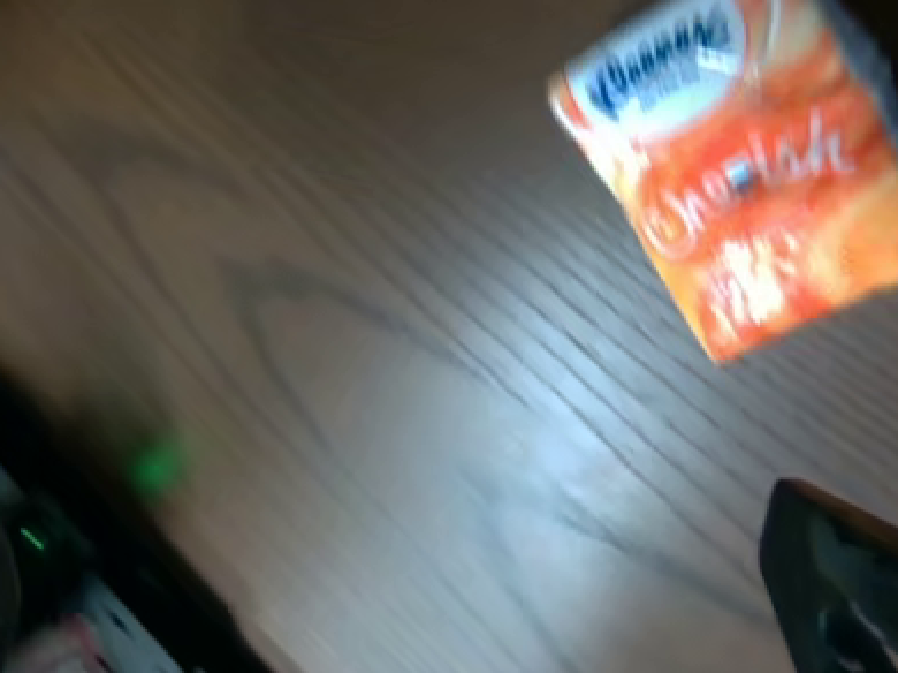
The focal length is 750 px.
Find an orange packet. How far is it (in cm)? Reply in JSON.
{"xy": [731, 114], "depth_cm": 14.6}
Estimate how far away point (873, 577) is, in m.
0.07
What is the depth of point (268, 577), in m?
0.32
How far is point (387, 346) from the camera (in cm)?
25.0
